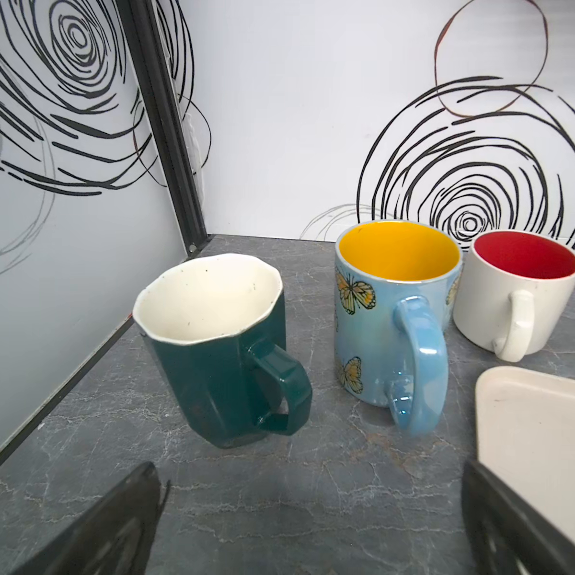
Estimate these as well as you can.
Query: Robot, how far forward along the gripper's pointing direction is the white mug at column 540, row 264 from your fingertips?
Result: roughly 21.3 centimetres
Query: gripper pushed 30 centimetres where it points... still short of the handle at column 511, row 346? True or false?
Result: false
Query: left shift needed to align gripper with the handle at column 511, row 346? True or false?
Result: false
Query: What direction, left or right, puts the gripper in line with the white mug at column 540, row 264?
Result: right
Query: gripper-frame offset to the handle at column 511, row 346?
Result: right: 15.7 centimetres, down: 5.8 centimetres, forward: 14.2 centimetres
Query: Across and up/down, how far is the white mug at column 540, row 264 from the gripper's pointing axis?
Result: right: 21.5 centimetres, down: 2.4 centimetres
